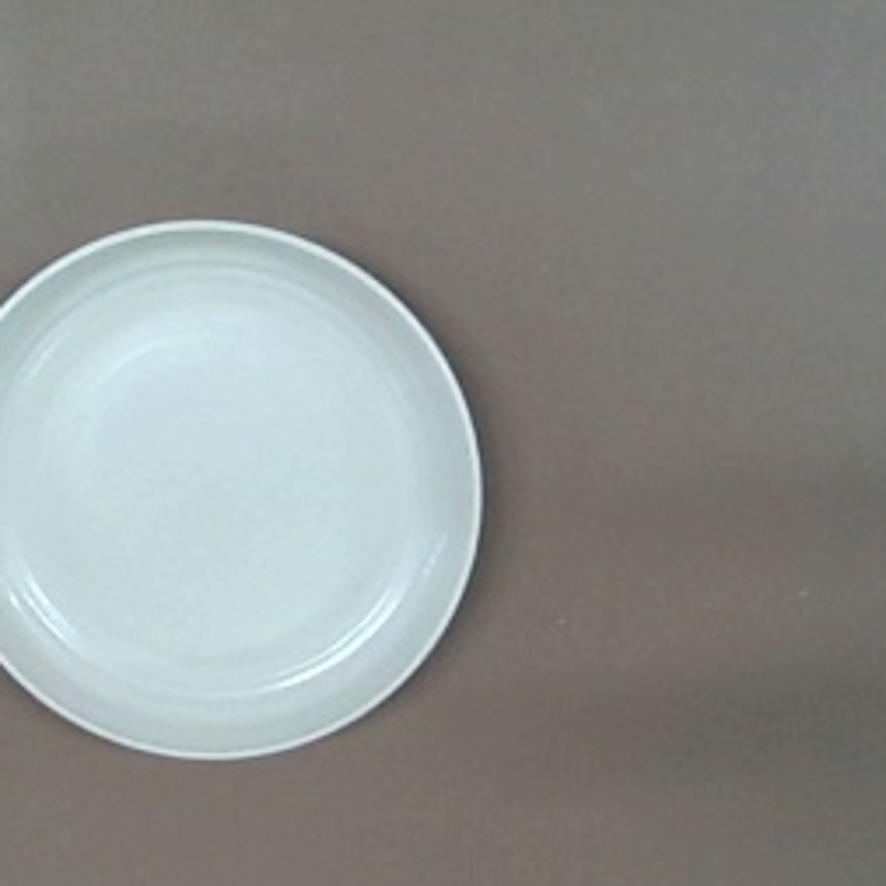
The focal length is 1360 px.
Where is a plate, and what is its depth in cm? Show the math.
Location: (208, 443)
Opposite edges: (206, 222), (206, 758)
Span in the image = 758 - 222 = 536 px
True span: about 19.9 cm
Depth = focal length * true span / span in the image = 1360 * 19.9 / 536 = 50.5 cm
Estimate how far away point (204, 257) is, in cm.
47.9
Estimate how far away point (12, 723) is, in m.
0.540
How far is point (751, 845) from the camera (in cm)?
55.2
